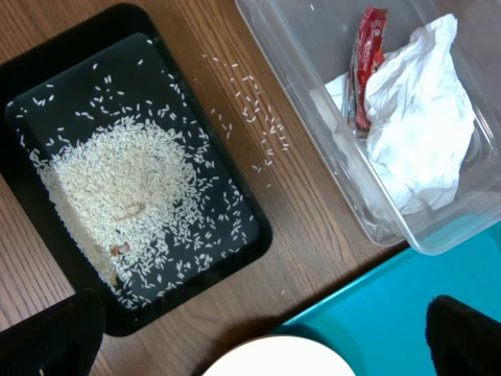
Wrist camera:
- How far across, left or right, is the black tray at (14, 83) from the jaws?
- Taken left-right from the claw, the black tray at (14, 83) is located 25 cm left.
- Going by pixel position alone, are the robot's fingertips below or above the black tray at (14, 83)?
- In the image, the robot's fingertips are below the black tray at (14, 83).
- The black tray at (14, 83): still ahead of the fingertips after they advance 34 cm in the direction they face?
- no
